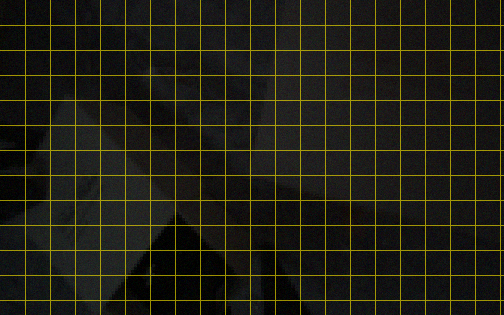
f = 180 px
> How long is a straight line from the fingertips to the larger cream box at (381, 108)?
about 88 mm
